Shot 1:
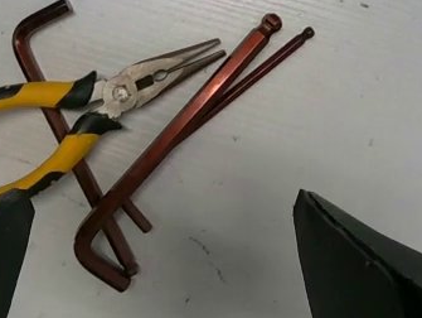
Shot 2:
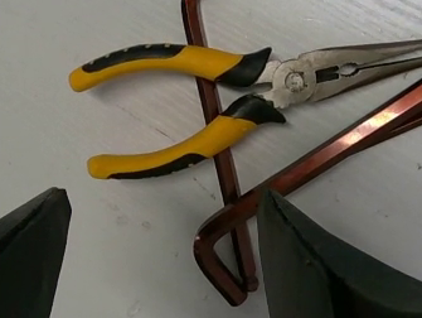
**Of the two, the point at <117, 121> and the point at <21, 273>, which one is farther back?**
The point at <117, 121>.

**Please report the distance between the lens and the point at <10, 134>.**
28.1cm.

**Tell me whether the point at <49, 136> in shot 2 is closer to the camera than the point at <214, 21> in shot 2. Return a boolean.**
False

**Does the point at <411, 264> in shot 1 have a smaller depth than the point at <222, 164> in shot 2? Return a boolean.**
True

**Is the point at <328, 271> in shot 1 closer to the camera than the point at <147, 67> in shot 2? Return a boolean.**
True

